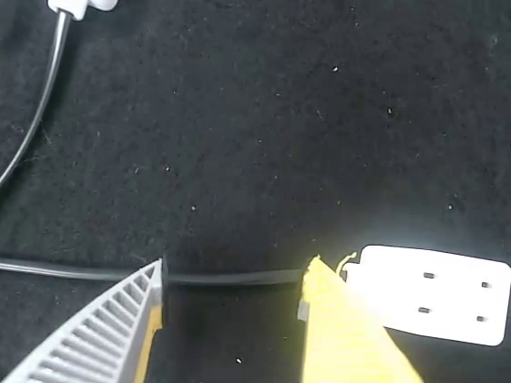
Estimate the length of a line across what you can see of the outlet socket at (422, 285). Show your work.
Actual size ≈ 2.9 cm
Edges: (416, 334), (428, 250)
Apparent size = sqrt((428 - 416)^2 + (334 - 250)^2) = 85 px
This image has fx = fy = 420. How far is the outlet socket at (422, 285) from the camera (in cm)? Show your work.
Distance from the camera = focal length * actual size / apparent size = 420 * 2.9 / 85 = 14.3 cm
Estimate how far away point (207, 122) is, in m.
0.156
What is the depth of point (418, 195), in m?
0.168
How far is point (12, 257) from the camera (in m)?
0.139
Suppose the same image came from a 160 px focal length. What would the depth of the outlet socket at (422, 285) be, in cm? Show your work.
Distance from the camera = focal length * actual size / apparent size = 160 * 2.9 / 85 = 5.5 cm
